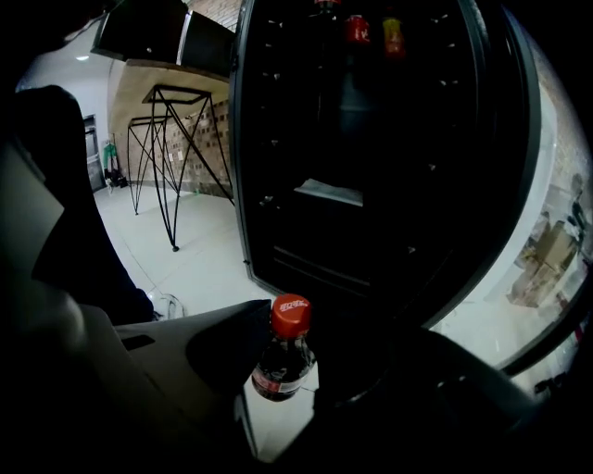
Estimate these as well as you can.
Input: Pixel (213, 220) or pixel (186, 168), which one's closer?
Output: pixel (213, 220)
Input: How far is pixel (196, 192) from where the picture was taken in metres?
Output: ~1.26 m
Input: If I'm looking through this camera, how far away is pixel (178, 148) in metres?
Output: ~1.10 m
